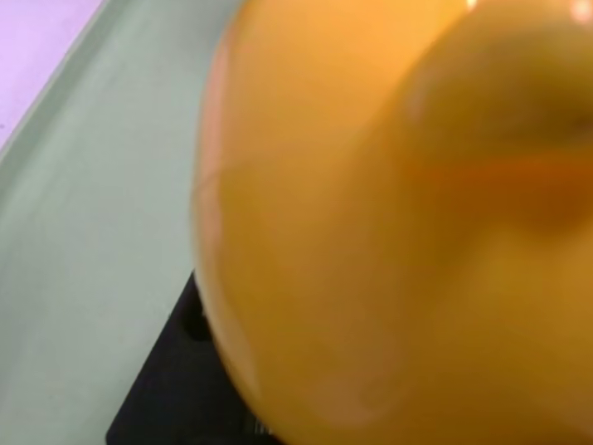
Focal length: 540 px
How far is pixel (347,270) from where the picture was taken?
6.7 centimeters, roughly.
At what distance from the camera does pixel (343,174) appear?
Close to 6.7 centimeters.
Please report the distance between the lens and pixel (336,210).
Looks like 6.7 centimeters.
what is distance of pixel (487,235) to the camera
6.5 centimeters or so.
